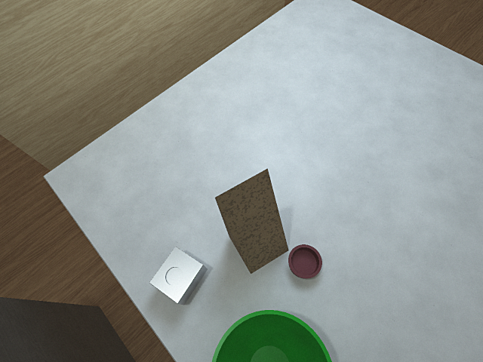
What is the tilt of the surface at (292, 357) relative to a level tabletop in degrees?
50°.

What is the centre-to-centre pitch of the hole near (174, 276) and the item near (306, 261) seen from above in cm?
20 centimeters.

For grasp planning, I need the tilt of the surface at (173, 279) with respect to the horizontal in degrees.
0°.

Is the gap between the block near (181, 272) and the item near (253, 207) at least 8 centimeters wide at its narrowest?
No.

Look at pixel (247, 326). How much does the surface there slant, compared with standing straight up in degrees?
23°.

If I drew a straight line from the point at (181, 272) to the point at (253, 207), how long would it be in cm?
16 centimeters.

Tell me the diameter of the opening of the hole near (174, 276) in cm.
3 centimeters.

